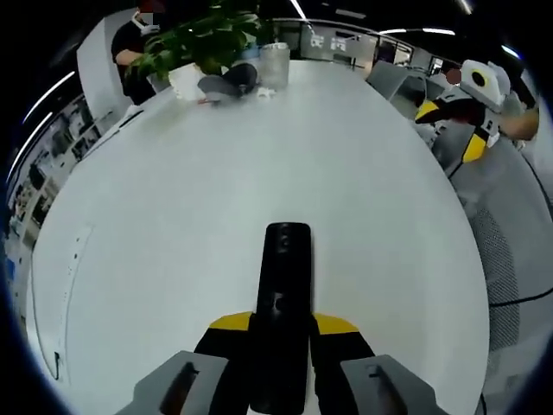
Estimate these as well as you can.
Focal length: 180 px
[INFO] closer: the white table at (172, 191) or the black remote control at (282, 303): the black remote control
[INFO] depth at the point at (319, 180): 19.9 centimeters
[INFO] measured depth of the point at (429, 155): 25.3 centimeters
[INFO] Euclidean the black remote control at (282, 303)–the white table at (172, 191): 18.7 centimeters
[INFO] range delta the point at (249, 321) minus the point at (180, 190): -10.1 centimeters
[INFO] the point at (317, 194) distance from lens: 18.7 centimeters
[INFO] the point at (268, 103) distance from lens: 33.7 centimeters
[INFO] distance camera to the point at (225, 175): 20.4 centimeters
